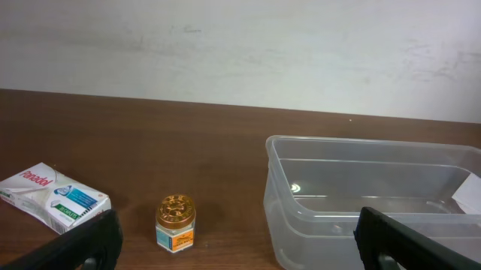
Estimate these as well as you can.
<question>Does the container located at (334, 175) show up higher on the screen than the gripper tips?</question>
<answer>Yep</answer>
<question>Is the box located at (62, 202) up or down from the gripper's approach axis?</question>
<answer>Down</answer>
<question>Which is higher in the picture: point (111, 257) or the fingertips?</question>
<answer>The fingertips</answer>
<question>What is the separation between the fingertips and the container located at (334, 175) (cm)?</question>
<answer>28.8 cm</answer>
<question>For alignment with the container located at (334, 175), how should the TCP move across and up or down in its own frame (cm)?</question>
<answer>Right: 13.3 cm, down: 13.3 cm</answer>
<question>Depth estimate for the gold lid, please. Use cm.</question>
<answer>24.7 cm</answer>
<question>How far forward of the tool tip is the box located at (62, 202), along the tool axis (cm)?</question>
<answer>12.9 cm</answer>
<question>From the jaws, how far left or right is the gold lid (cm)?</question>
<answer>Left: 6.6 cm</answer>
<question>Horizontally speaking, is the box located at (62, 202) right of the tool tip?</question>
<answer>Nope</answer>
